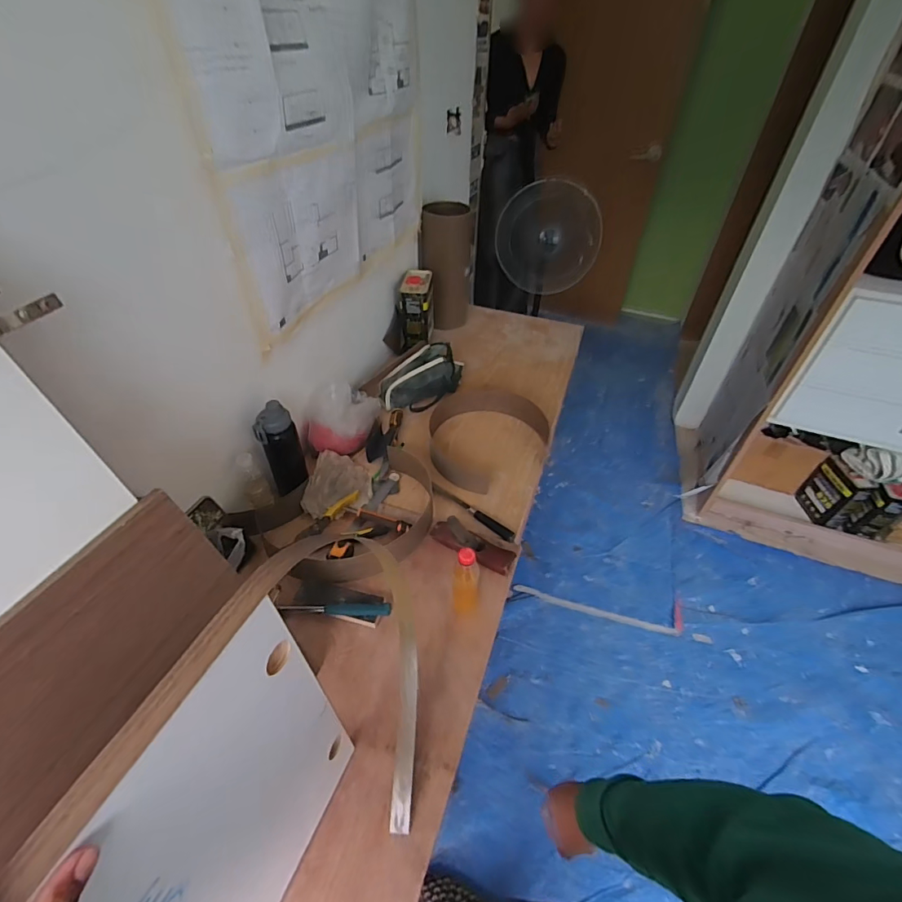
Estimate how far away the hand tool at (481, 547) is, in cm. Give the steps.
Edges: (435, 523), (510, 568)
Actual span across the view ≈ 19.0 cm
Span in the image = sqrt((510 - 435)^2 + (568 - 523)^2) = 87 px
Focal length ≈ 460 px
Depth = focal length * actual span / span in the image = 460 * 19.0 / 87 = 100.5 cm
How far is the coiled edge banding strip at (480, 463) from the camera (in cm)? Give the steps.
Edges: (428, 431), (551, 431)
Actual span across the view ≈ 33.6 cm
Span in the image = 551 - 428 = 123 px
Depth = focal length * actual span / span in the image = 460 * 33.6 / 123 = 125.7 cm
